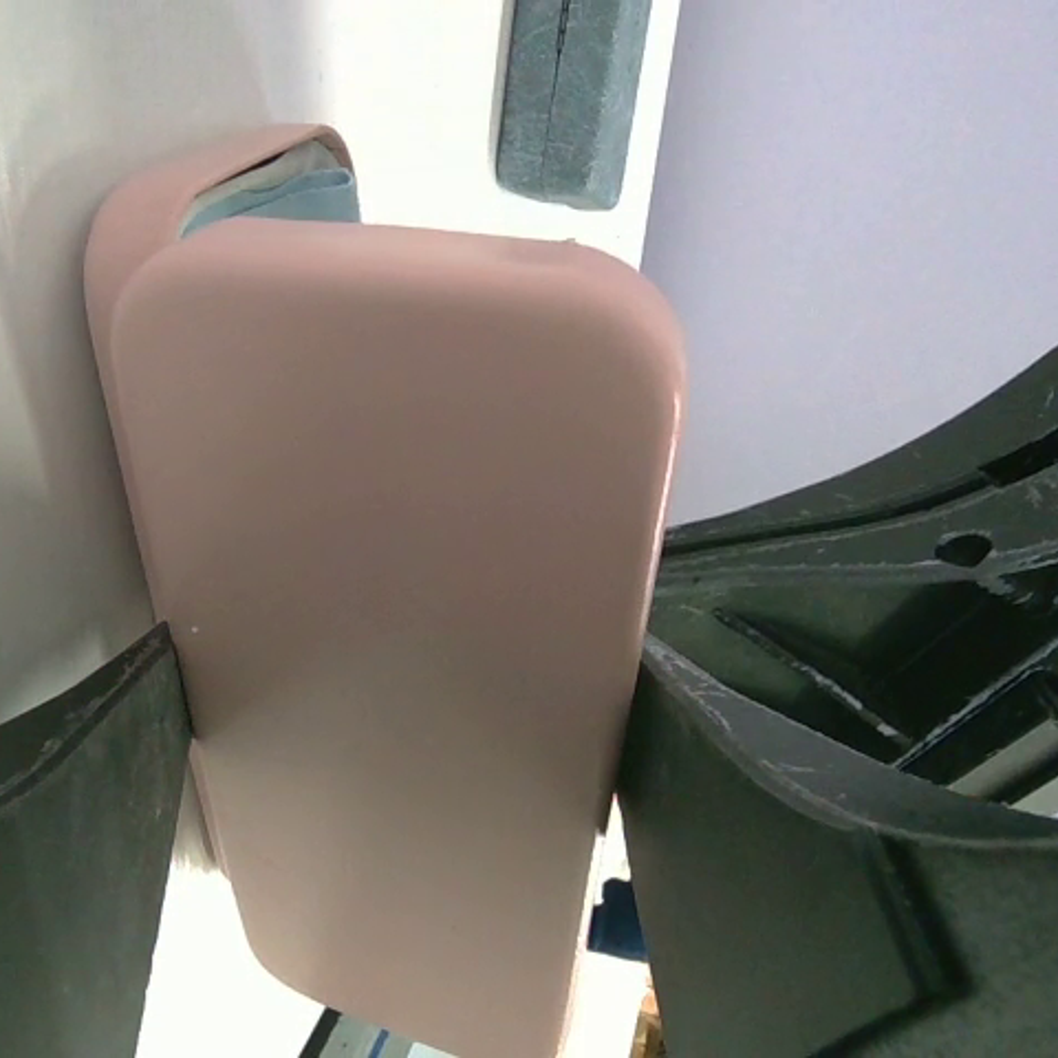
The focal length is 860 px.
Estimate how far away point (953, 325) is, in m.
0.697
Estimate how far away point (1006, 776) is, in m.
0.167
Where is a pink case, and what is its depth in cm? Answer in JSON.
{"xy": [395, 435], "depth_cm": 10.4}
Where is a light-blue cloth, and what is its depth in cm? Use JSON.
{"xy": [316, 197], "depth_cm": 14.3}
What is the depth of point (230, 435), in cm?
11.0
